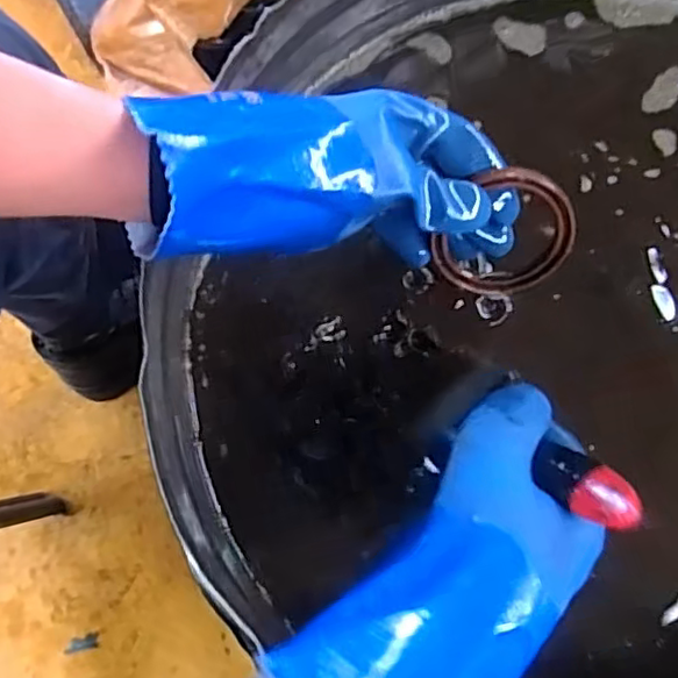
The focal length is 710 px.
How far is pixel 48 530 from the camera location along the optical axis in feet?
2.539

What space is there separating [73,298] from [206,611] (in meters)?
0.368

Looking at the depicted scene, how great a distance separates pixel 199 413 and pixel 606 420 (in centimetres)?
27.2

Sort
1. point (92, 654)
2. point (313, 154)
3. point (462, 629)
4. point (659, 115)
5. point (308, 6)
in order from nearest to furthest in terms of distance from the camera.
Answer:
point (462, 629) < point (313, 154) < point (308, 6) < point (659, 115) < point (92, 654)

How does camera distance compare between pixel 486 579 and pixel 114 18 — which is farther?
pixel 114 18

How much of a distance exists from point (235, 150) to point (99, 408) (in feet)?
1.785

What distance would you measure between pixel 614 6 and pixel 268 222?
14.51 inches

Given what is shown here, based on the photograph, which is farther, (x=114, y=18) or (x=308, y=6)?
(x=114, y=18)

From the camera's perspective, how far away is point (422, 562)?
28.7cm

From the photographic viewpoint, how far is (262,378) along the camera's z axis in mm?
492

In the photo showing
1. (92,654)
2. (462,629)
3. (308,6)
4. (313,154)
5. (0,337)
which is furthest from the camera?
(0,337)

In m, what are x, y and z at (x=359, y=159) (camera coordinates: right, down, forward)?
(0.012, -0.098, 0.385)

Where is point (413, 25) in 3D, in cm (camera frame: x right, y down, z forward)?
(5.9, -24.9, 55.7)

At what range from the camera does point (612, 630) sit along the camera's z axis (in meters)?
0.438

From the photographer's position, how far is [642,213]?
20.04 inches

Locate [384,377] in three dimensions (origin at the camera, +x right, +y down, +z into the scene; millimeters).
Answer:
(31, 26, 486)

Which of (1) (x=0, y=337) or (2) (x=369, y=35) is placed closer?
(2) (x=369, y=35)

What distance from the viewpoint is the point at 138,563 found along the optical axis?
758 millimetres

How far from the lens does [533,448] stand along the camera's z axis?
34.1cm

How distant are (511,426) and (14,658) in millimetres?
638

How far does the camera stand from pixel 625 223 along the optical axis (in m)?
0.507

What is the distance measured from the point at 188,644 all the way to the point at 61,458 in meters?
0.243

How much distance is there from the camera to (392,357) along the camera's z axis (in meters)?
0.489
